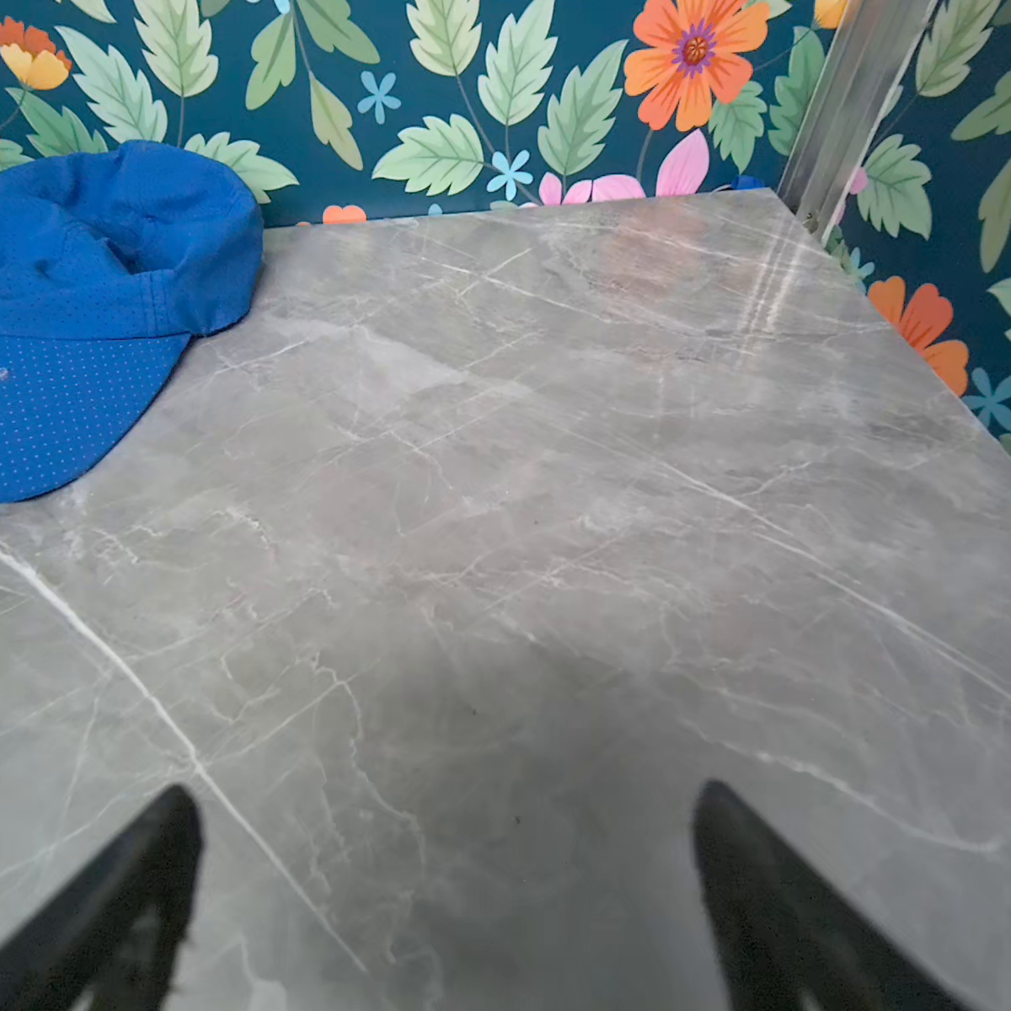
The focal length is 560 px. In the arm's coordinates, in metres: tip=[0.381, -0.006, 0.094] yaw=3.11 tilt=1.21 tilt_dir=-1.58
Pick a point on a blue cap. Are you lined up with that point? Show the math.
Blue cap: pixel (66, 297)
Spot straight below the gripper: (451, 901)
Offset right in the image ≈ -0.175 m
Offset up in the image ≈ 0.219 m
Image right, in the arm's axes = (cos(yaw), sin(yaw)) = (cos(3.11), sin(3.11)) = (-1.000, 0.032)
Image up, in the arm's axes = (-sin(yaw), cos(yaw)) = (-0.032, -1.000)
Move = offset right × image right + offset up × image up = -0.175 × (-1.000, 0.032) + 0.219 × (-0.032, -1.000) = (0.168, -0.225) m
Goal = tip + move = (0.381, -0.006) + (0.168, -0.225) = (0.549, -0.231) m
Length of the move = √(0.168² + (-0.225)²) = 0.281 m
Lined up (within 0.02 m)? 0.281 ≥ 0.02, so no
